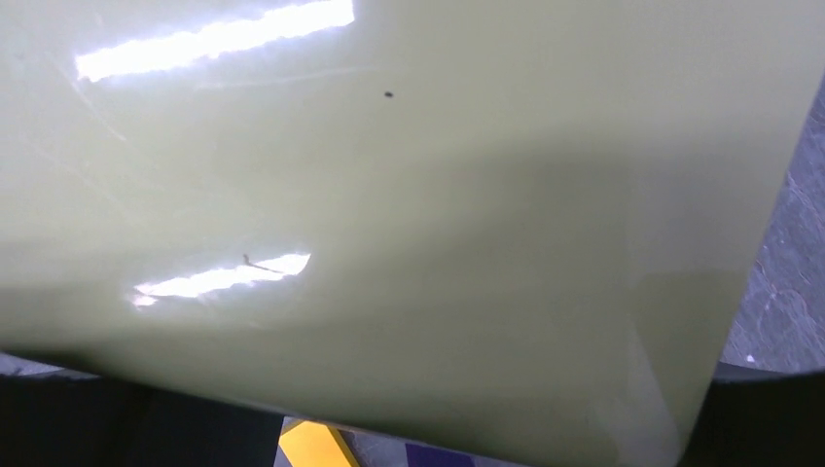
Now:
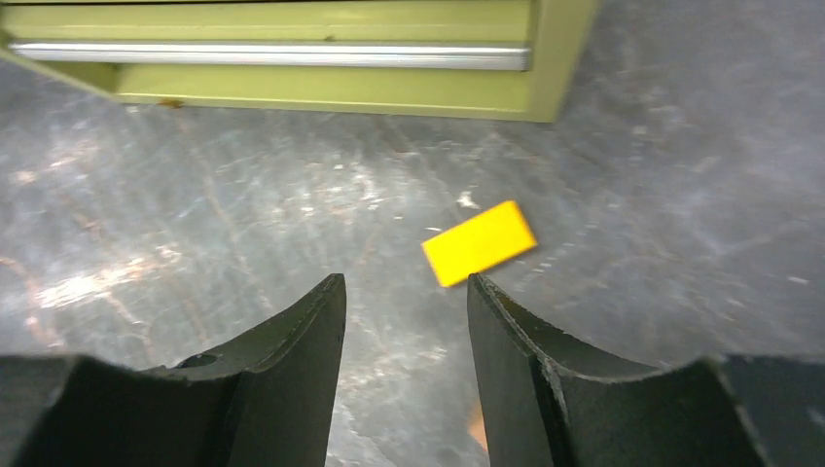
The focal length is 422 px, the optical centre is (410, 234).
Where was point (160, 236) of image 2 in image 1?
out of view
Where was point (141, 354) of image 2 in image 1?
out of view
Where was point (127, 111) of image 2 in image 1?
out of view
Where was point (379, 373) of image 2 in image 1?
out of view
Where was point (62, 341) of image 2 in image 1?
out of view
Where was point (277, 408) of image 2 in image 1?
on the gripper
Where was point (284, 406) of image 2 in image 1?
on the gripper
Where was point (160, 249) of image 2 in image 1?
out of view
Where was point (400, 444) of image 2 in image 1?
out of view
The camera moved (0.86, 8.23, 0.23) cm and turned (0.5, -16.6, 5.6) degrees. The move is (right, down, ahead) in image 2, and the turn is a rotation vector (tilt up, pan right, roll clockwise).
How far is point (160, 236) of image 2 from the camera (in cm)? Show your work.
In image 1: out of view, so can't triangulate
Depth: about 26.6 cm
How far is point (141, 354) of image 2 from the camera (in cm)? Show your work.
In image 1: out of view, so can't triangulate
Depth: about 26.5 cm
